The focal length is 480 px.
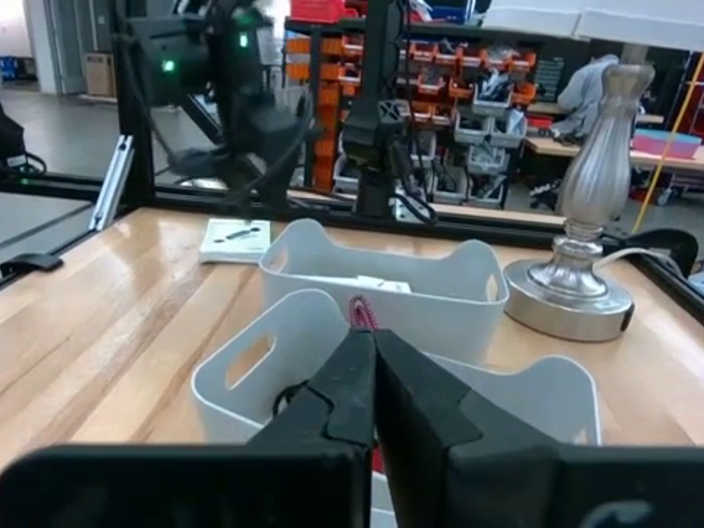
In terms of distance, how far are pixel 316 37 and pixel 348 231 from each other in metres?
2.174

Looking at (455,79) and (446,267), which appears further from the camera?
(455,79)

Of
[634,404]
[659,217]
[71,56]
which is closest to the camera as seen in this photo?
[634,404]

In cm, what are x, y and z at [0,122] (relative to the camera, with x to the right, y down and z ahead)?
(-52.5, -21.2, 67.4)

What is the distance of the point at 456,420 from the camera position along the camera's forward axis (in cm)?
6.4

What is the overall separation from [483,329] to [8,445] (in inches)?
13.85

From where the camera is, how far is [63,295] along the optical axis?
45.6 cm

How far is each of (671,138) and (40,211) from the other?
3366 millimetres

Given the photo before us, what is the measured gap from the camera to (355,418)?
65 millimetres

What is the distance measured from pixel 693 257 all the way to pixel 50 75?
5658 mm

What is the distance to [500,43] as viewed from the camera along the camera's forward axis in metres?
2.094

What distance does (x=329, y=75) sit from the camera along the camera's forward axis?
2.580 m

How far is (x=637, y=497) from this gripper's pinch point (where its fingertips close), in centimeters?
7.5

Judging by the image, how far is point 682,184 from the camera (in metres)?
3.751

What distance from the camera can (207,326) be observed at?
43.3 cm

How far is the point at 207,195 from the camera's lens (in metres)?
0.739

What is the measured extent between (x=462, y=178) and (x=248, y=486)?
2269 millimetres

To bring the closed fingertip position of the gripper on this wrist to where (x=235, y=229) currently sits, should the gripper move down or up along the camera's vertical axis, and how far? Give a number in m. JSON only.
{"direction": "up", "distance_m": 0.065}

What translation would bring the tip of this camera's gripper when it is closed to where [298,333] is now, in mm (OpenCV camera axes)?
(-43, 31, 230)

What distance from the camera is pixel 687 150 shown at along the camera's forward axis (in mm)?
2113

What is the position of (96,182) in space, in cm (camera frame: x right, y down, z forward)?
(-41.6, -13.2, 74.5)

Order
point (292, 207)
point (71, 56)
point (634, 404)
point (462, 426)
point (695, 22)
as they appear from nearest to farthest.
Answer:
point (462, 426) < point (695, 22) < point (634, 404) < point (292, 207) < point (71, 56)

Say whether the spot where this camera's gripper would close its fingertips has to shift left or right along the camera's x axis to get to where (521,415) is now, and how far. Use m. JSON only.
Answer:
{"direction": "right", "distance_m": 0.105}

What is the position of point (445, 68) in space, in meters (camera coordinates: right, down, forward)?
(0.406, -0.863, 2.126)

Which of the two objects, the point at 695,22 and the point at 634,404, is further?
the point at 634,404

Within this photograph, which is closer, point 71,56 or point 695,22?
point 695,22

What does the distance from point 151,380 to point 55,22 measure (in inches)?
219.72
